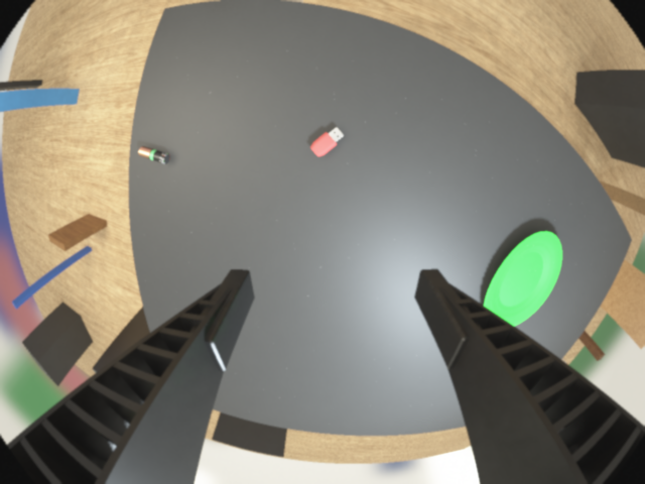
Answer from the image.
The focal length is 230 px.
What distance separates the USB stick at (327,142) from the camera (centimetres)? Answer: 23.2 centimetres.
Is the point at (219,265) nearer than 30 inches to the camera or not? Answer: Yes.
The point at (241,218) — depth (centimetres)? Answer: 27.9 centimetres.
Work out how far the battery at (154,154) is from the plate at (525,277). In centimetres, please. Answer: 60.9 centimetres.
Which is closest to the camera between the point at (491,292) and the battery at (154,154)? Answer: The battery at (154,154).
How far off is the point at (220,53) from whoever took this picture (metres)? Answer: 0.195 metres.
